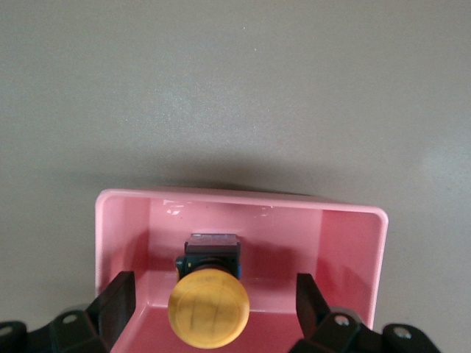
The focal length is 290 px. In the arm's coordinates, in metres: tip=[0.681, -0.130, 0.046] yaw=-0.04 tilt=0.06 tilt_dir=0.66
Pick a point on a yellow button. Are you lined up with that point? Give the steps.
Yellow button: at (210, 305)
Where the gripper would land: (218, 281)
Error right in the picture ≈ -0.003 m
Error up in the picture ≈ 0.003 m
Picture right, in the arm's axes = (cos(yaw), sin(yaw)) = (cos(-0.04), sin(-0.04)) = (0.999, -0.040)
Picture up, in the arm's axes = (-sin(yaw), cos(yaw)) = (0.040, 0.999)
Move = error right * picture right + error up * picture up = -0.003 * (0.999, -0.040) + 0.003 * (0.040, 0.999) = (-0.003, 0.003) m
Goal = tip + move = (0.681, -0.130) + (-0.003, 0.003) = (0.678, -0.127) m
Length of the move = sqrt((-0.003)^2 + 0.003^2) = 0.004 m
Lined up (within 0.02 m)? 0.004 < 0.02, so yes
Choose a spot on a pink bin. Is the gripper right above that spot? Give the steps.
Pink bin: at (242, 200)
Where the gripper would land: (218, 281)
Error right in the picture ≈ 0.013 m
Error up in the picture ≈ 0.050 m
Picture right, in the arm's axes = (cos(yaw), sin(yaw)) = (cos(-0.04), sin(-0.04)) = (0.999, -0.040)
Picture up, in the arm's axes = (-sin(yaw), cos(yaw)) = (0.040, 0.999)
Move = error right * picture right + error up * picture up = 0.013 * (0.999, -0.040) + 0.050 * (0.040, 0.999) = (0.015, 0.049) m
Goal = tip + move = (0.681, -0.130) + (0.015, 0.049) = (0.696, -0.081) m
Length of the move = sqrt(0.015^2 + 0.049^2) = 0.051 m
Lined up (within 0.02 m)? 0.051 >= 0.02, so no
